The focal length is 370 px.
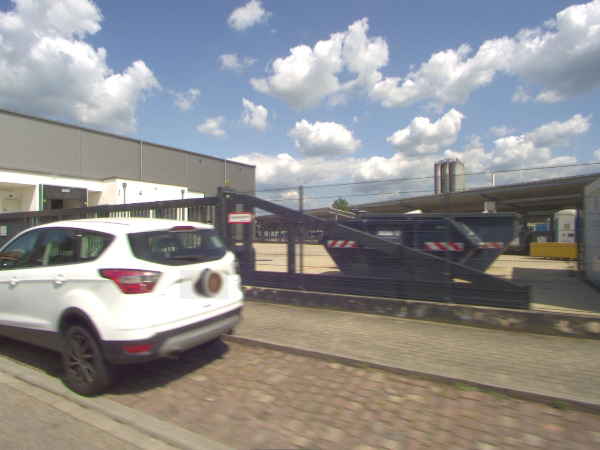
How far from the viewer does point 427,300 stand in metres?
5.99

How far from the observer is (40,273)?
3.87 m

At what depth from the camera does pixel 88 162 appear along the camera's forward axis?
32407 mm

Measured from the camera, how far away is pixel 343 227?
6573mm

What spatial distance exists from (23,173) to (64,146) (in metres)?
6.08

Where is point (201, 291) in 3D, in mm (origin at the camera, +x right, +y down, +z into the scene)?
(-1029, 659, 3763)

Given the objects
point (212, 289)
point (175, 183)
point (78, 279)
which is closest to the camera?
point (78, 279)

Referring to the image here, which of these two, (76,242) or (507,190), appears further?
(507,190)

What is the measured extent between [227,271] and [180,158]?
39.8m

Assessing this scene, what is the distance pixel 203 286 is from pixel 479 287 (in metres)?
4.21

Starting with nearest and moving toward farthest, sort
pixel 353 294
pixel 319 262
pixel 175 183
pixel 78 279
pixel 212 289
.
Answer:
pixel 78 279 → pixel 212 289 → pixel 353 294 → pixel 319 262 → pixel 175 183

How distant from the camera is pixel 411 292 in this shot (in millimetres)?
6056

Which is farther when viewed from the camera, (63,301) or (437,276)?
(437,276)

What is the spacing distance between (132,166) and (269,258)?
25920 mm

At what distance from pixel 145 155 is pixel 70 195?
36.0 ft

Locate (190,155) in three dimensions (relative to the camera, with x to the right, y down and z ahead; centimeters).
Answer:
(-1277, -773, 4231)

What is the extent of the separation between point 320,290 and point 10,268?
4702 mm

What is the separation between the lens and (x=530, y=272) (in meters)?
12.2

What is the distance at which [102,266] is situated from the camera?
343 cm

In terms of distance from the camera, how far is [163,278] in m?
3.37

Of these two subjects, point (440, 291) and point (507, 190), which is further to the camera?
point (507, 190)

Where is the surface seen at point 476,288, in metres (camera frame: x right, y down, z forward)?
(2.67, 0.92, 5.71)

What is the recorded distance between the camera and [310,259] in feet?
54.1
